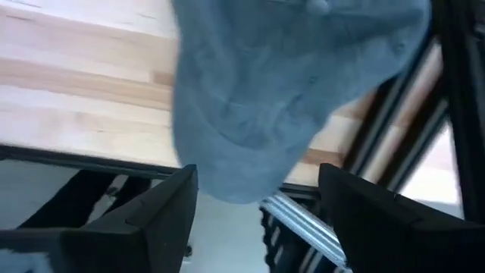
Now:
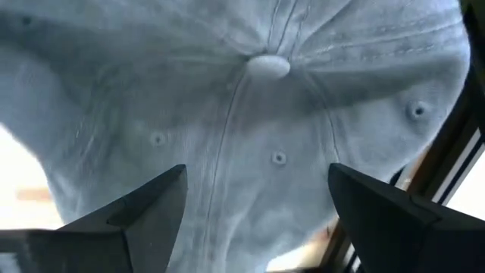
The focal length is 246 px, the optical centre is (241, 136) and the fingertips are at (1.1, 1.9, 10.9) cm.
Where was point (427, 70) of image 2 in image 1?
[407, 19]
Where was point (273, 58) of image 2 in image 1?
[321, 0]
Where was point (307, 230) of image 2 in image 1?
[325, 117]
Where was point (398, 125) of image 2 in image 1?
[388, 53]
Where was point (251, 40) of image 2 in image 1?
out of view
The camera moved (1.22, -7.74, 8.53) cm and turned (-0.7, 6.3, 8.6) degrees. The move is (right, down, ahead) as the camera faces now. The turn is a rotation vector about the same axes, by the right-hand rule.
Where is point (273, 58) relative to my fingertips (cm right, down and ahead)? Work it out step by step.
Same point in image 1: (321, 0)
Lens distortion: small
Without the rotation = (321, 0) rotated by (0.7, -6.3, -8.6) degrees = (272, -9)
Disparity in y = -9 - 58 = -67 px
Pixels from centre = -9 - 136 = -145 px
Depth = (focal length × move down - pixels from centre × move ahead) / disparity = (246 × (-7.74) - (-145) × 8.53) / (-67) = (-1904.04 - (-1236.85)) / (-67) = -667.19 / (-67) = 10.0 cm
Right of the camera = (x - centre x) × depth / focal length = (273 - 241) × 10.0 / 246 = 1.3 cm
Down from the camera = (y - centre y) × depth / focal length = (58 - 136) × 10.0 / 246 = -3.2 cm
From the fingertips = (right, down, depth) - fingertips = (1.3, -3.2, 10.0) - (1.1, 1.9, 10.9) = (0.2, -5.1, -0.9) cm
Between the fingers? no
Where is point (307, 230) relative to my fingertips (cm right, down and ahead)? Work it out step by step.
Same point in image 1: (325, 117)
Lens distortion: small
Without the rotation = (325, 117) rotated by (0.7, -6.3, -8.6) degrees = (292, 105)
Disparity in y = 105 - 230 = -125 px
Pixels from centre = 105 - 136 = -31 px
Depth = (focal length × move down - pixels from centre × move ahead) / disparity = (246 × (-7.74) - (-31) × 8.53) / (-125) = (-1904.04 - (-264.43)) / (-125) = -1639.61 / (-125) = 13.1 cm
Right of the camera = (x - centre x) × depth / focal length = (307 - 241) × 13.1 / 246 = 3.5 cm
Down from the camera = (y - centre y) × depth / focal length = (230 - 136) × 13.1 / 246 = 5.0 cm
From the fingertips = (right, down, depth) - fingertips = (3.5, 5.0, 13.1) - (1.1, 1.9, 10.9) = (2.4, 3.1, 2.2) cm
Between the fingers? no
